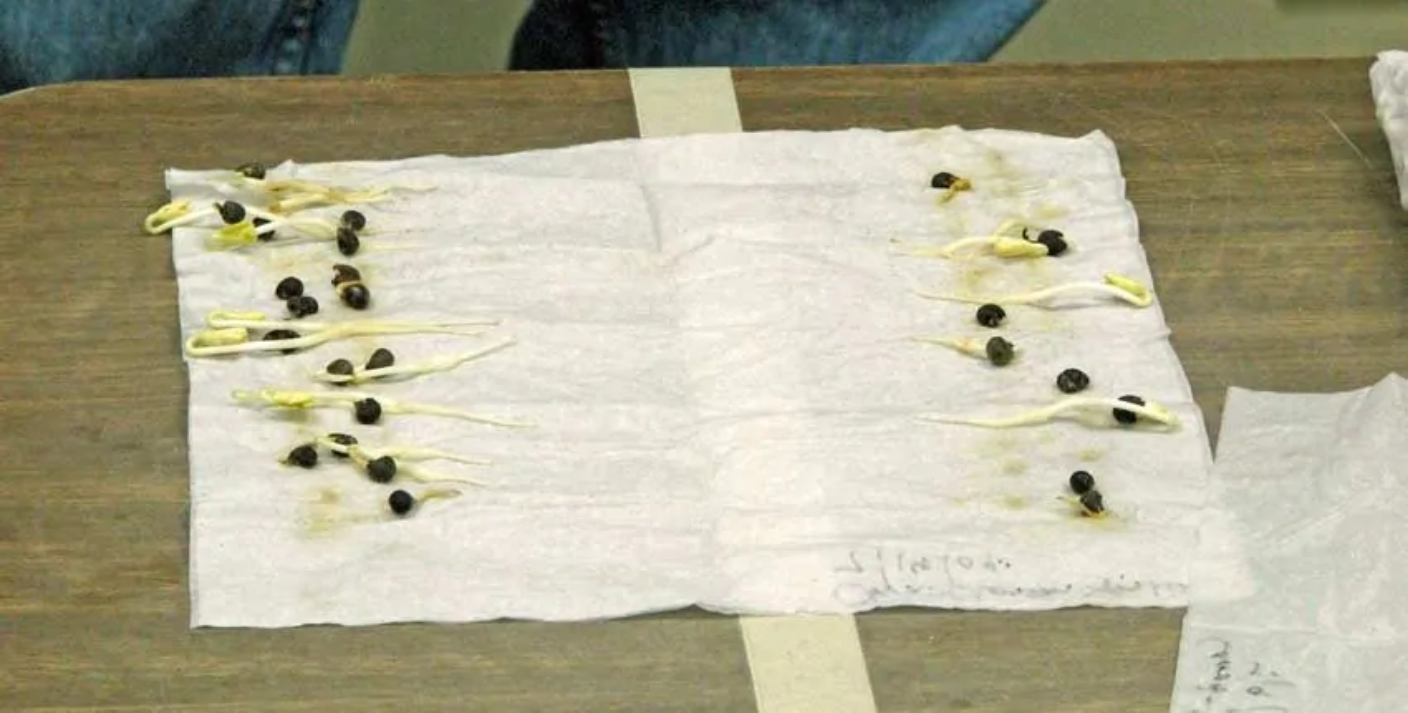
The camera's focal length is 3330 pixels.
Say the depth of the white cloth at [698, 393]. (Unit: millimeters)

About 892 mm.

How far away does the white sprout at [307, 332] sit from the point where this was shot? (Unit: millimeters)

About 903 mm.

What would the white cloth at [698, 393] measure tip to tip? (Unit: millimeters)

About 264 mm.

